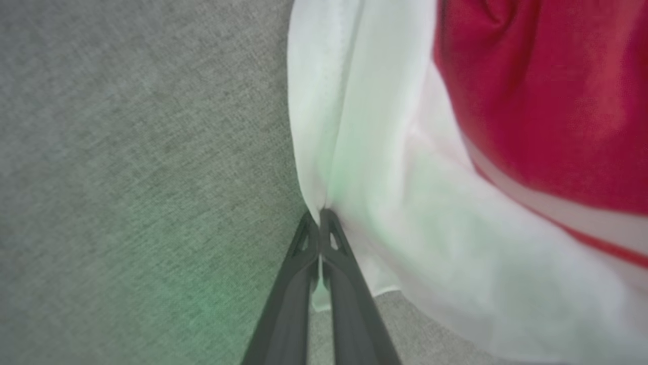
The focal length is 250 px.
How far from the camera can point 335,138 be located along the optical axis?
0.304ft

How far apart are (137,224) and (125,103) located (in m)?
0.041

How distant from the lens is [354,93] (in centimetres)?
8.9

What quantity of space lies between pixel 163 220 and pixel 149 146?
0.026 metres

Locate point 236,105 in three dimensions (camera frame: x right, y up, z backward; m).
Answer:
(-0.029, 0.024, -0.085)

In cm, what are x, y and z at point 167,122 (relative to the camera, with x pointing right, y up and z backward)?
(-5.1, 1.7, -8.1)

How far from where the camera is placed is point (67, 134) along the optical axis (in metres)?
0.078

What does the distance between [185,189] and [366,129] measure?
0.068 meters

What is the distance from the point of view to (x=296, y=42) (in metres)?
0.084

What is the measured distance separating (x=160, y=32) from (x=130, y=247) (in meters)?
0.074

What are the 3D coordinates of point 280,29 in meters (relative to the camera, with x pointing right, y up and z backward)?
(-0.014, 0.049, -0.083)

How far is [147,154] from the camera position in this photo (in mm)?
82

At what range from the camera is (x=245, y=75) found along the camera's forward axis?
83 millimetres

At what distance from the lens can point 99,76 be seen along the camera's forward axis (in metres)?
0.076

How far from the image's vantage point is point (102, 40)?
0.245 ft

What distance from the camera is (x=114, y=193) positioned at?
83 mm

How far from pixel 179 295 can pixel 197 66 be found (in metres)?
0.084
